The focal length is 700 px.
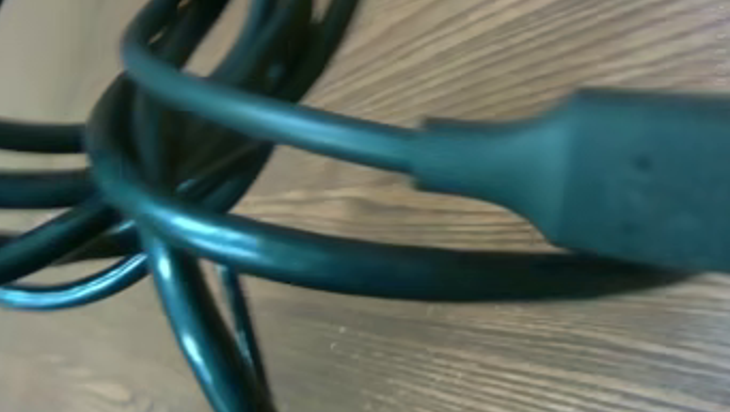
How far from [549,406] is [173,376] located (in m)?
0.317

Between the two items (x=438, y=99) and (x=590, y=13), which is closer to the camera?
(x=590, y=13)

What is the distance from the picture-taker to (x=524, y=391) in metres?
0.290

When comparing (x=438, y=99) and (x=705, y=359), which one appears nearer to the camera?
(x=705, y=359)

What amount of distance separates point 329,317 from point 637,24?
218mm

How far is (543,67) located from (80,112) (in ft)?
2.479

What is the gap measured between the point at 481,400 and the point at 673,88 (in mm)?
152

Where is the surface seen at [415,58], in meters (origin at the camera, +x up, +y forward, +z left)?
(0.087, 0.415, -0.029)

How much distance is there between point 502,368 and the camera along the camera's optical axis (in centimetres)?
30.2

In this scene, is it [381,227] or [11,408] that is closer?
[381,227]

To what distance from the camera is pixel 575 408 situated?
272 millimetres

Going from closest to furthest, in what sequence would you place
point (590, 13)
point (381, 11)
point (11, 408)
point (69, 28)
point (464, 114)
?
1. point (590, 13)
2. point (464, 114)
3. point (381, 11)
4. point (11, 408)
5. point (69, 28)

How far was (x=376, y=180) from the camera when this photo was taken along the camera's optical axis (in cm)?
40.5

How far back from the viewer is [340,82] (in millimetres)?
468

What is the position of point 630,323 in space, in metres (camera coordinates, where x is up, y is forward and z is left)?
(-0.044, 0.268, -0.100)

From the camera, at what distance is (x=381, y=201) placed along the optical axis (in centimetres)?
39.6

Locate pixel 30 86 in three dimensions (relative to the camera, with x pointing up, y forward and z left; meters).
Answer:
(0.171, 0.961, 0.478)

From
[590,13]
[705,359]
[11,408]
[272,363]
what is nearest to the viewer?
[705,359]

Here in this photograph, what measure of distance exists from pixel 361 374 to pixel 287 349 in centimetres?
7.1

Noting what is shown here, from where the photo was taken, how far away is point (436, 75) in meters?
0.397

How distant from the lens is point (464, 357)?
319 mm

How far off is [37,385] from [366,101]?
515 millimetres

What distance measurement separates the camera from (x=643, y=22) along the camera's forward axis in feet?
1.006
